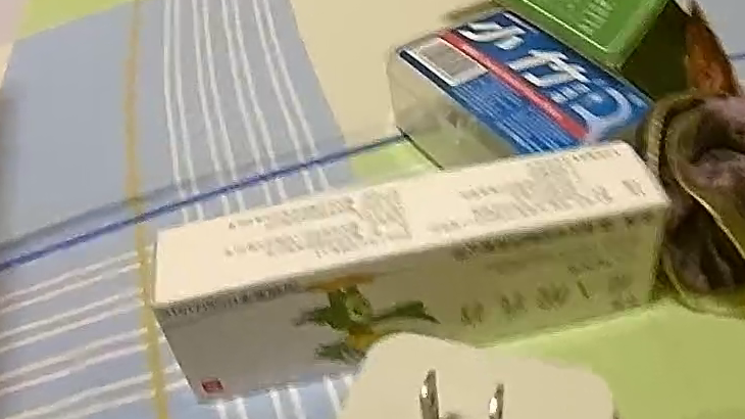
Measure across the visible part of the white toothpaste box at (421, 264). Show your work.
Real size ≈ 12.5 cm
Edge pixels: (158, 321), (663, 212)
Apparent size = √((663 − 158)² + (321 − 212)²) = 517 px
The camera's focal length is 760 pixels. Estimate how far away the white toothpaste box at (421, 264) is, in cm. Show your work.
Distance from the camera = focal length × real size ÷ apparent size = 760 × 12.5 ÷ 517 = 18.4 cm
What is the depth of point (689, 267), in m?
0.20
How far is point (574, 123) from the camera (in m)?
0.21
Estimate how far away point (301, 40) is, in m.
0.30
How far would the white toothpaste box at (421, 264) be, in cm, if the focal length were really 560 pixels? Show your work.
Distance from the camera = focal length × real size ÷ apparent size = 560 × 12.5 ÷ 517 = 13.5 cm
